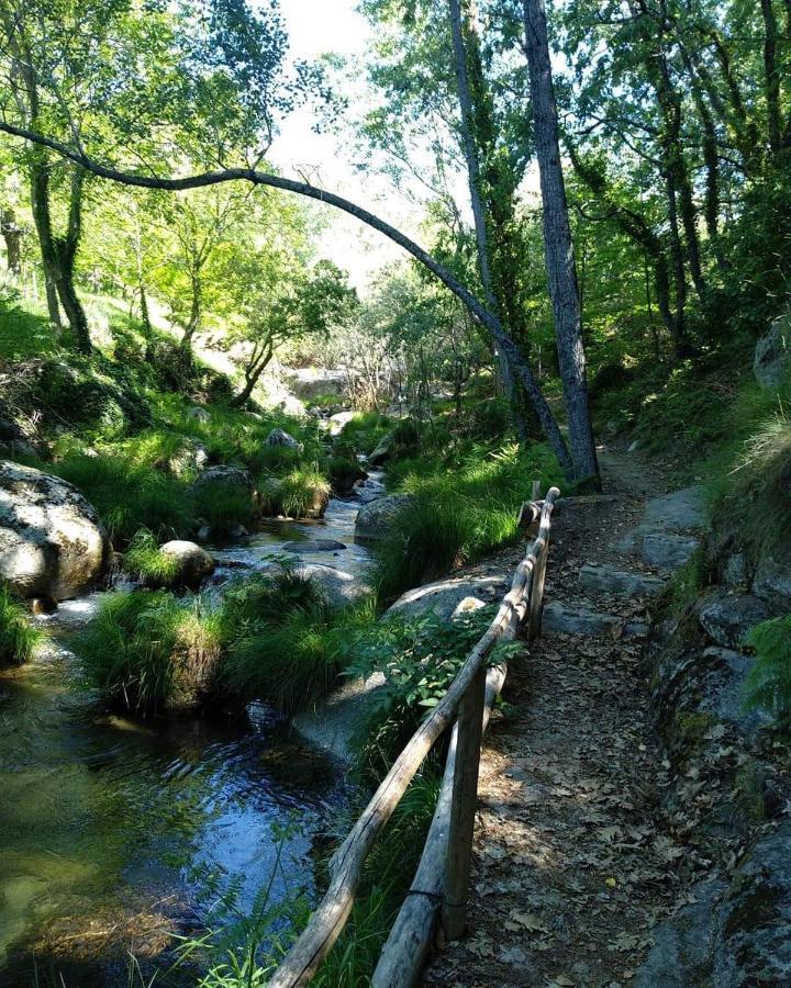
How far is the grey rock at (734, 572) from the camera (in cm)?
493.0
